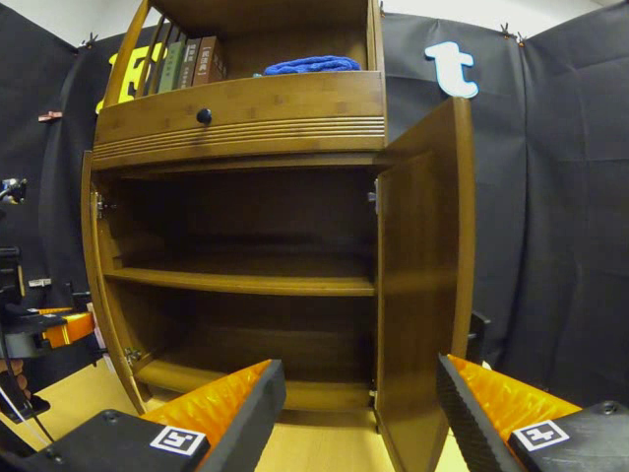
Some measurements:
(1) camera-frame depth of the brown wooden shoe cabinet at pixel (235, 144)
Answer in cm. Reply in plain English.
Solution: The depth is 46.6 centimetres.
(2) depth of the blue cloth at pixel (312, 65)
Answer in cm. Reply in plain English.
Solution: The depth is 51.6 centimetres.
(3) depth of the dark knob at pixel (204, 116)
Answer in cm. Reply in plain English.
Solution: The depth is 45.0 centimetres.
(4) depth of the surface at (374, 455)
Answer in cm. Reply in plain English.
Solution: The depth is 46.5 centimetres.
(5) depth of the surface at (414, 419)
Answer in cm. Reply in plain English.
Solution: The depth is 26.5 centimetres.
